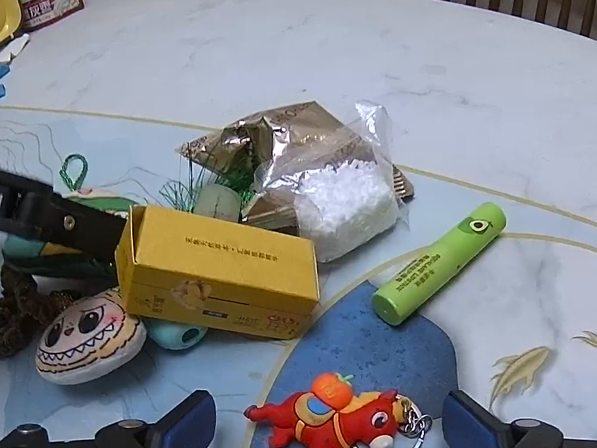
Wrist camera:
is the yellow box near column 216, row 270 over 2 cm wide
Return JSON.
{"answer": true}
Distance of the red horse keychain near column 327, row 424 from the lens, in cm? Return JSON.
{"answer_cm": 15.9}
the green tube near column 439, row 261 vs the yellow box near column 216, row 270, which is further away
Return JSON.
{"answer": "green tube"}
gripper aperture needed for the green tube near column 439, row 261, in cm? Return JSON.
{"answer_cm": 1.7}
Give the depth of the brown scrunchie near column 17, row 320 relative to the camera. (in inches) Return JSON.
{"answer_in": 7.6}
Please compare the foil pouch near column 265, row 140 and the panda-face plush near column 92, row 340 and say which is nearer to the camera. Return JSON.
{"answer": "panda-face plush"}
